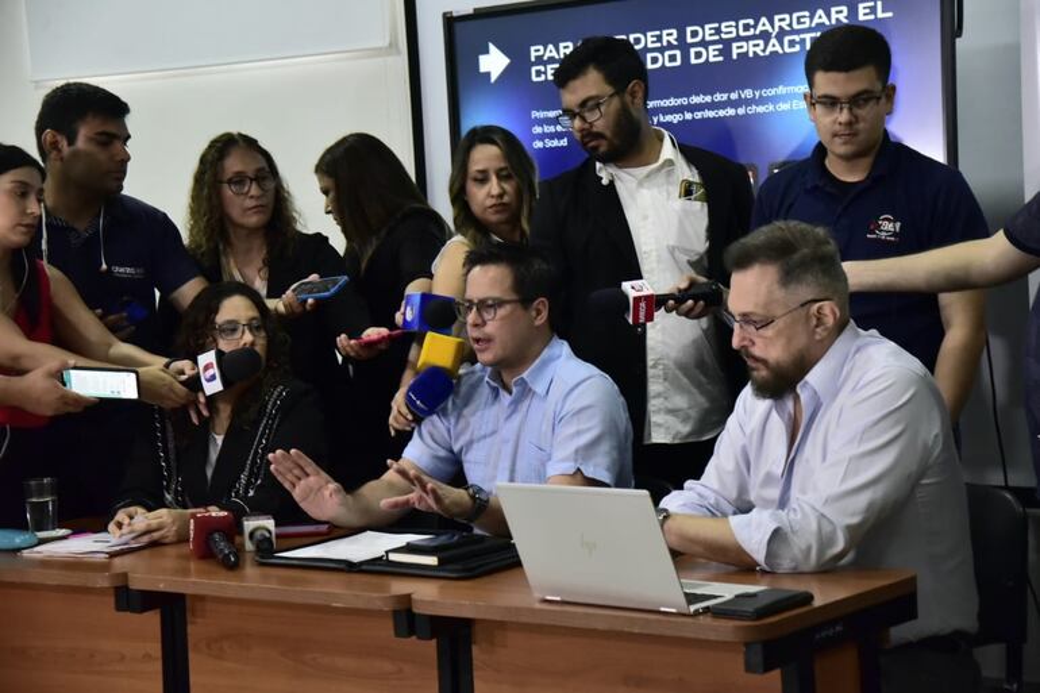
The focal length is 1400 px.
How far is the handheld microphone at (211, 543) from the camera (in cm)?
303.1
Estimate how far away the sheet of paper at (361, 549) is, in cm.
296.1
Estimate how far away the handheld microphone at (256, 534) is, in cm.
303.5
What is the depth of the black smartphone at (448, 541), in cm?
278.4
